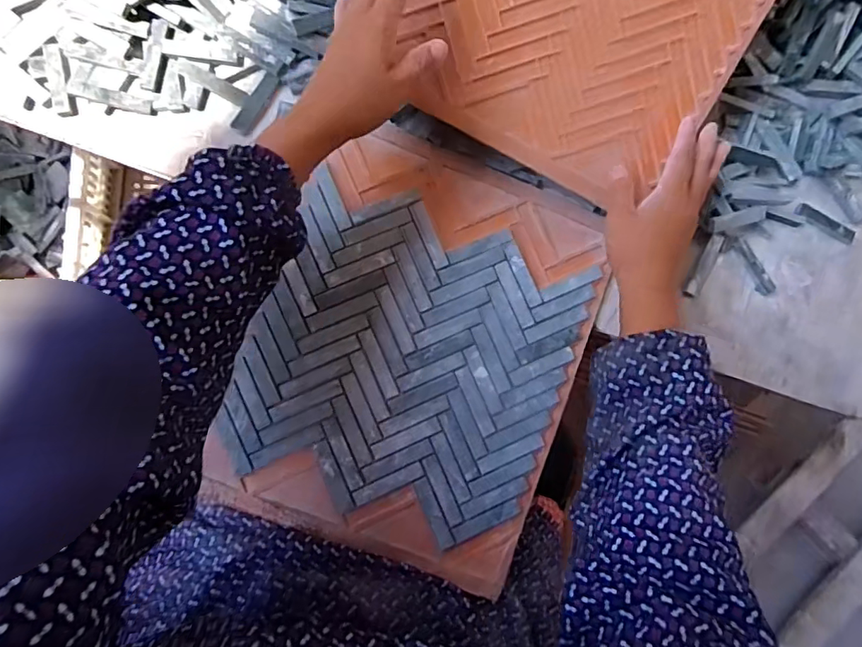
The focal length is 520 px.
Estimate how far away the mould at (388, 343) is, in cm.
46.6
